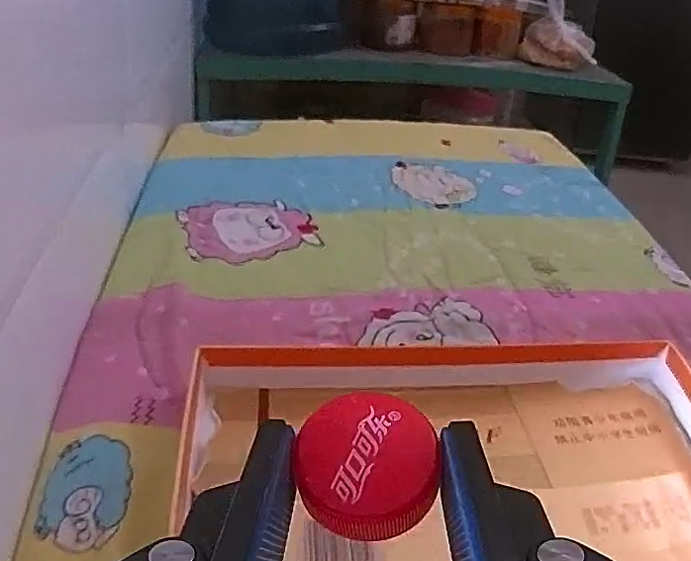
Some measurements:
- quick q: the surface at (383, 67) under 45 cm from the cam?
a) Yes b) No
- b
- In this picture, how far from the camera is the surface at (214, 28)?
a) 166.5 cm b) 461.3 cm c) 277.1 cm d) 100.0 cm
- d
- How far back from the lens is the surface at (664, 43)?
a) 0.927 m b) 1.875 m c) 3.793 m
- b
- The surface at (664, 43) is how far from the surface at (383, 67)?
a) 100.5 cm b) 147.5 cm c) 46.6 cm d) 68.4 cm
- b
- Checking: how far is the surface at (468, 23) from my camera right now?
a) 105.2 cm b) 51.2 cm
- a
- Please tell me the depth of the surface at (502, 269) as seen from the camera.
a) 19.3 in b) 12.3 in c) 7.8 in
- a
